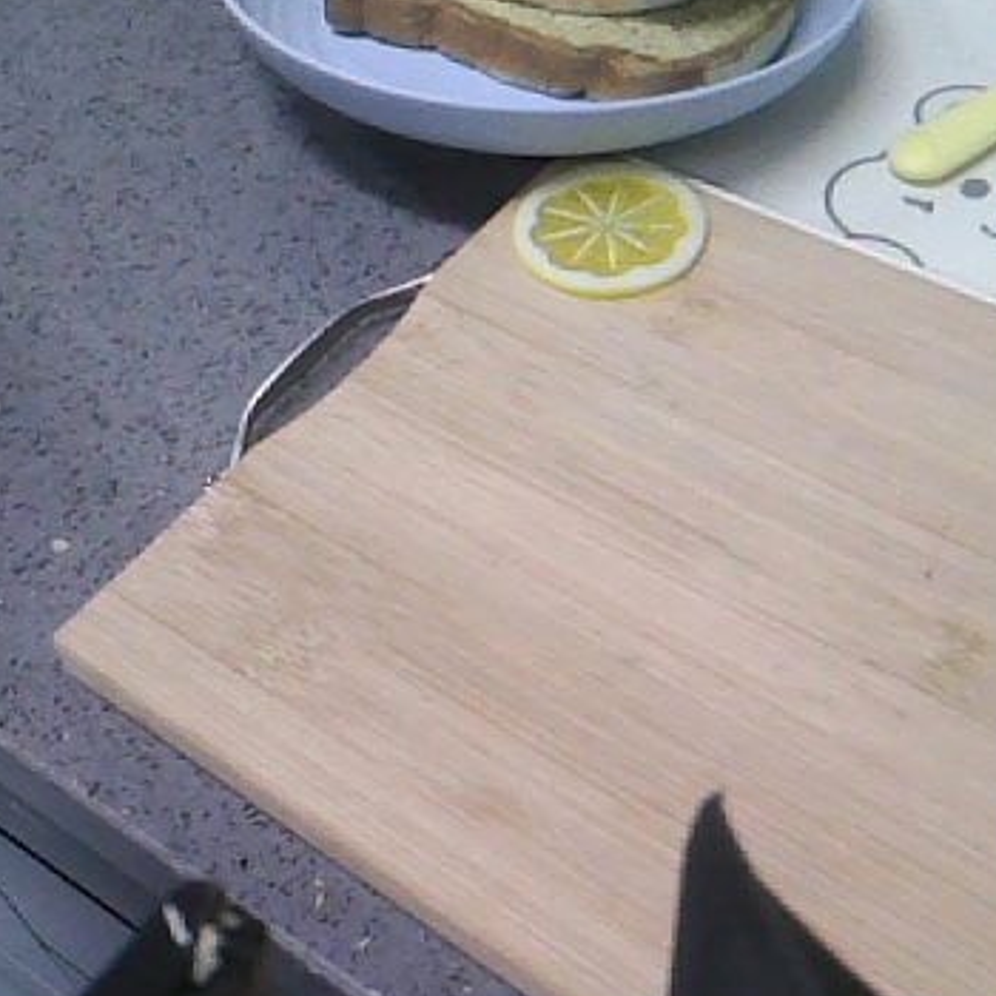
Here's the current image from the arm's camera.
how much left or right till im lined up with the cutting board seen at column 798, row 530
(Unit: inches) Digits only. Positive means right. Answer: +3.5
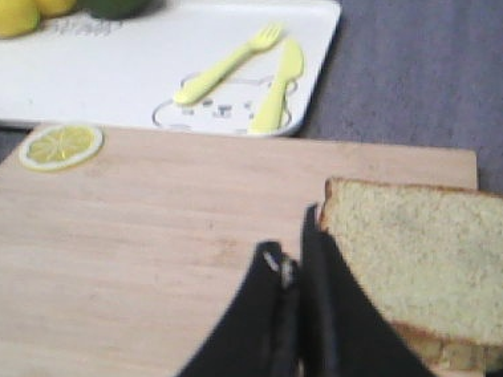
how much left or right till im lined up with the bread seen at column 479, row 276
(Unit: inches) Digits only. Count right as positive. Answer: +3.6
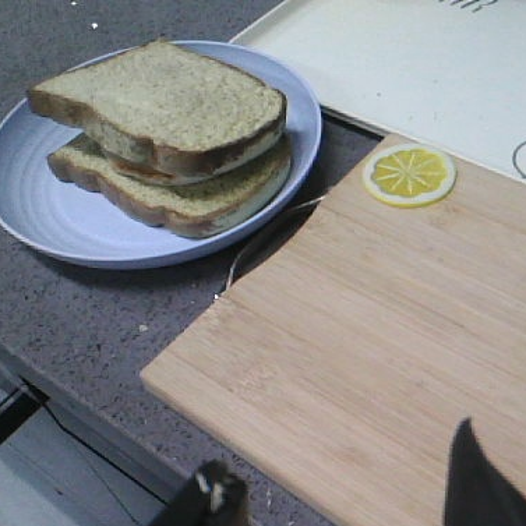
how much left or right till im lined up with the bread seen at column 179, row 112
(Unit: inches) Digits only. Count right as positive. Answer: -3.7
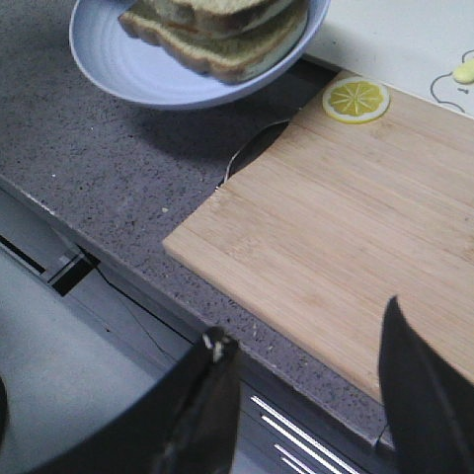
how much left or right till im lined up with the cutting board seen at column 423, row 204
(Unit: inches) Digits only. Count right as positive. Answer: +3.5
